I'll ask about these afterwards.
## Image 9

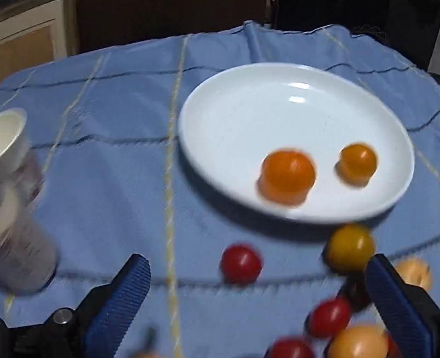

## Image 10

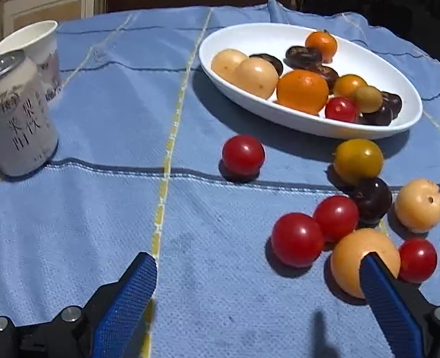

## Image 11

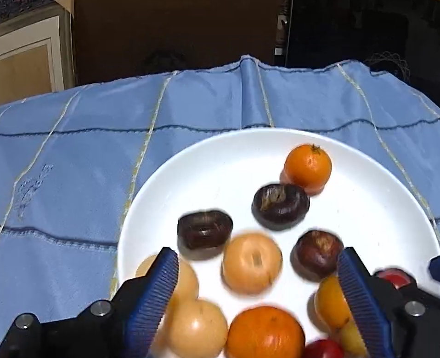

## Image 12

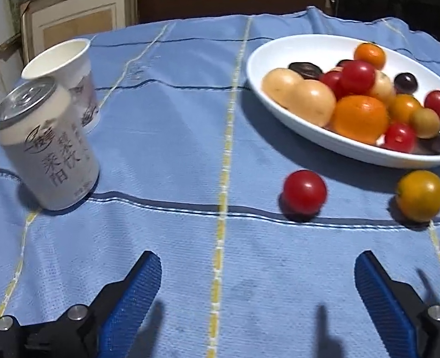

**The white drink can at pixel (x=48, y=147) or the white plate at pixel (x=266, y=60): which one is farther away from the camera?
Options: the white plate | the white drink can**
the white plate

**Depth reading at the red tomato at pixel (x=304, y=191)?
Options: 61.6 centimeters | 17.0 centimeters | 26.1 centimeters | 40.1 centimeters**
17.0 centimeters

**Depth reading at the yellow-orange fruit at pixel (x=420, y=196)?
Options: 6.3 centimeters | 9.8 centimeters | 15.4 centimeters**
15.4 centimeters

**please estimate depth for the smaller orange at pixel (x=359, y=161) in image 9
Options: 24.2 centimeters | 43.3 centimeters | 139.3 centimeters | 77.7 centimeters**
24.2 centimeters

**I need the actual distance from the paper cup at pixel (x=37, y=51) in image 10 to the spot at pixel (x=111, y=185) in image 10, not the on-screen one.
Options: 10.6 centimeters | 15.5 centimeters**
15.5 centimeters

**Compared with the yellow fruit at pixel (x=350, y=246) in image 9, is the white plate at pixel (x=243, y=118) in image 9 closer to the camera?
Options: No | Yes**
No

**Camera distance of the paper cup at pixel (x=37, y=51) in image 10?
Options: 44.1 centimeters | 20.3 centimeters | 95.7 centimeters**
20.3 centimeters

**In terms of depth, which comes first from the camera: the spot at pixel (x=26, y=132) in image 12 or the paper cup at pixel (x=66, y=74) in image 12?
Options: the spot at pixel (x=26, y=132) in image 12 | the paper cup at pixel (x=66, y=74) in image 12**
the spot at pixel (x=26, y=132) in image 12

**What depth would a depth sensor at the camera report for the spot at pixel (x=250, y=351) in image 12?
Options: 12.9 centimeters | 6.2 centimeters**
12.9 centimeters

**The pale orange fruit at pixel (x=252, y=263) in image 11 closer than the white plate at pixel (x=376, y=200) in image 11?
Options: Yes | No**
Yes

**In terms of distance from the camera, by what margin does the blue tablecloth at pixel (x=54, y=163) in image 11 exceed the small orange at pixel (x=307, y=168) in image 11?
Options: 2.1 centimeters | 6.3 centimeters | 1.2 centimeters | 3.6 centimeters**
6.3 centimeters

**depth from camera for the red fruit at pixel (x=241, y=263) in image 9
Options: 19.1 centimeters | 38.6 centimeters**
19.1 centimeters

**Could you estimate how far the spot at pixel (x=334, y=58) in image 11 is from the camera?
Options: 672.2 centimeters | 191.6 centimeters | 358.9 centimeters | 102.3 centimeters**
102.3 centimeters

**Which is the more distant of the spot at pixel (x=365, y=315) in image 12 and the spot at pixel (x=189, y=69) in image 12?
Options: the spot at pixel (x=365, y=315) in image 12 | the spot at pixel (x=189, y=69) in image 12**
the spot at pixel (x=189, y=69) in image 12

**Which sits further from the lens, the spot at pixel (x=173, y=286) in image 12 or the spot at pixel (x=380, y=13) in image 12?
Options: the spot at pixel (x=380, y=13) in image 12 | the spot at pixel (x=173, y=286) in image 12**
the spot at pixel (x=380, y=13) in image 12

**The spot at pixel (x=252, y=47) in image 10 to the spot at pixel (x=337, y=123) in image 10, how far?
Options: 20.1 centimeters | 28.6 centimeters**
20.1 centimeters

